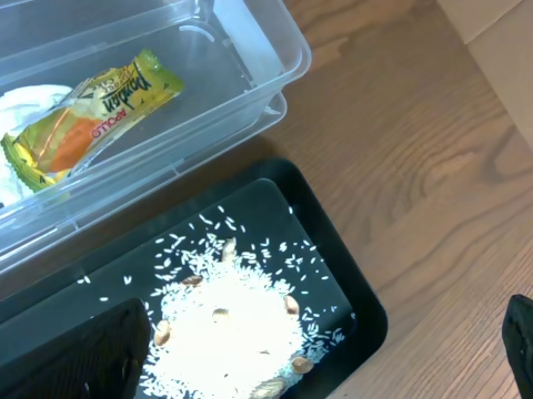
<question>Which side of the frame, right or left, is free of the wrapper?</question>
<answer>Right</answer>
<question>Which half of the photo, right or left, would you crop off to get rid of the wrapper?</question>
<answer>Left</answer>
